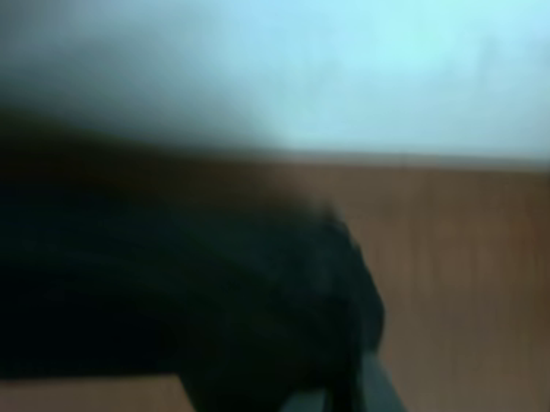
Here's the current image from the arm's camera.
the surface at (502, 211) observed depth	49.7 cm
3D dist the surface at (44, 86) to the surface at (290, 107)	22.3 cm
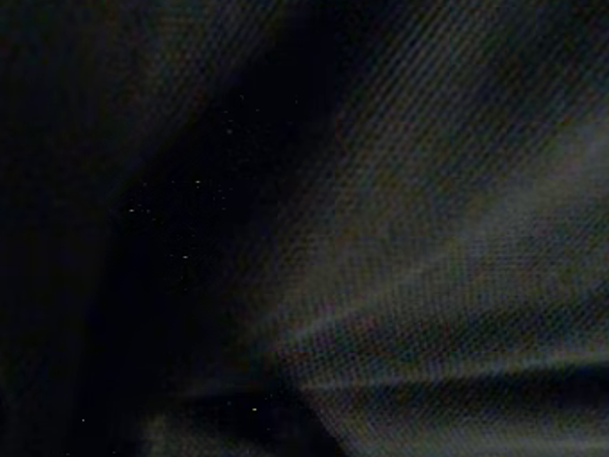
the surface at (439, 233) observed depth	8.9 cm
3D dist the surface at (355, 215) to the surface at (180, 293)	2.8 cm
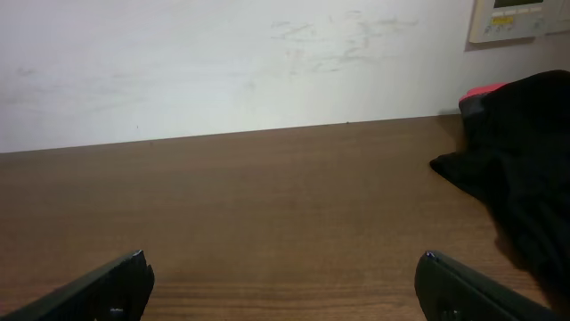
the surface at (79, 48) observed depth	55.7 cm
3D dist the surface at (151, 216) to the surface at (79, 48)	39.4 cm
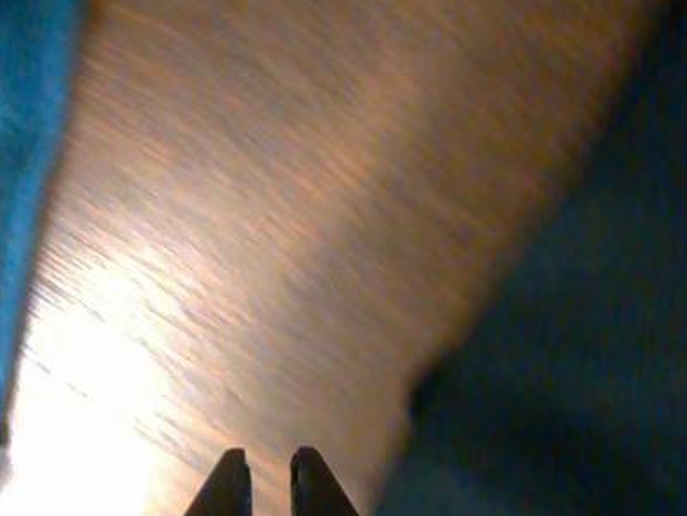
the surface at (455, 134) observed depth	11.8 cm
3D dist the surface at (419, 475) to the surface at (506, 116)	8.9 cm
